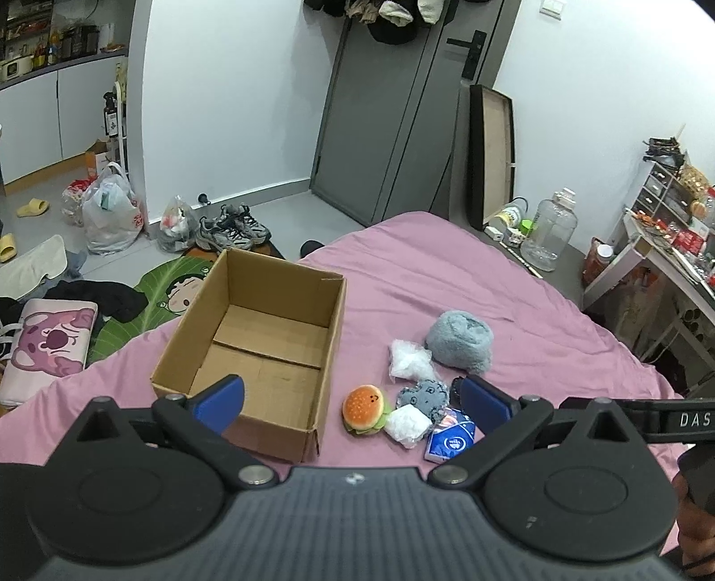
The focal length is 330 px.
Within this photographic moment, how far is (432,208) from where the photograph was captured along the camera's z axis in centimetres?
132.9

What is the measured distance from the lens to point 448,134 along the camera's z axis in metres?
1.138

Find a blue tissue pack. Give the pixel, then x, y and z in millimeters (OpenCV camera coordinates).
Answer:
(449, 440), at (107, 158, 334)

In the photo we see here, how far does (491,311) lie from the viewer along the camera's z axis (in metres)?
0.546

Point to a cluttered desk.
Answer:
(670, 250)

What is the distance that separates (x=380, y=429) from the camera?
0.355 meters

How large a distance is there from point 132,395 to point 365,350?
29.9 centimetres

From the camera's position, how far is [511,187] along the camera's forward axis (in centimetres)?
104.7

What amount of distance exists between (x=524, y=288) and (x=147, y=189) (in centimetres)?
128.2

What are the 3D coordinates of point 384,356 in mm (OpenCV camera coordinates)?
(41, 77, 436)

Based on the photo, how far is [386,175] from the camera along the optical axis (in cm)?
141.2

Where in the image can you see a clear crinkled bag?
[409,360]

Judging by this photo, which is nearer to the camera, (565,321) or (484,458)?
(484,458)

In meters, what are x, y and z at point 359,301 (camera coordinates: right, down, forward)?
(0.010, 0.005, 0.502)

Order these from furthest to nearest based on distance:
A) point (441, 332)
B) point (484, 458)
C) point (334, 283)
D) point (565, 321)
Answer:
point (565, 321), point (441, 332), point (334, 283), point (484, 458)

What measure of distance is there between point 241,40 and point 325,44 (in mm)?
436

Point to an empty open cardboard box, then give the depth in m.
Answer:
(264,353), 0.389 m

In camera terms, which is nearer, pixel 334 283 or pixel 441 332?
pixel 334 283

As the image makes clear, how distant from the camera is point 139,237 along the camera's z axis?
115.8 centimetres

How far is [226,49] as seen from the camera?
0.907 metres

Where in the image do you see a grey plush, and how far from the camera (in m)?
(425,396), 0.375 m

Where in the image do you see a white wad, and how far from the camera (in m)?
(407, 425), 0.336 m

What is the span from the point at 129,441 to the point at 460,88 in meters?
0.894
